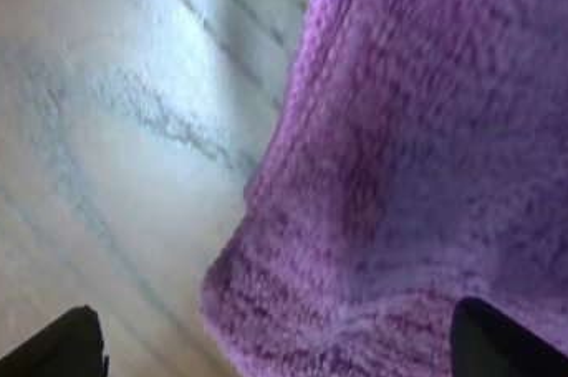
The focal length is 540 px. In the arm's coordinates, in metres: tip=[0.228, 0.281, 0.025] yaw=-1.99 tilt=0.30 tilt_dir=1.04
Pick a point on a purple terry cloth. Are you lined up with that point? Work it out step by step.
Purple terry cloth: pixel (532, 157)
Going straight down, the gripper lands at: (274, 319)
Error right in the picture ≈ 0.040 m
Error up in the picture ≈ 0.033 m
Picture right, in the arm's axes = (cos(yaw), sin(yaw)) = (cos(-1.99), sin(-1.99)) = (-0.407, -0.913)
Picture up, in the arm's axes = (-sin(yaw), cos(yaw)) = (0.913, -0.407)
Move = error right × picture right + error up × picture up = 0.040 × (-0.407, -0.913) + 0.033 × (0.913, -0.407) = (0.014, -0.050) m
Target = tip + move = (0.228, 0.281) + (0.014, -0.050) = (0.242, 0.231) m
Length of the move = √(0.014² + (-0.050)²) = 0.052 m
Lined up (within 0.02 m)? 0.052 ≥ 0.02, so no
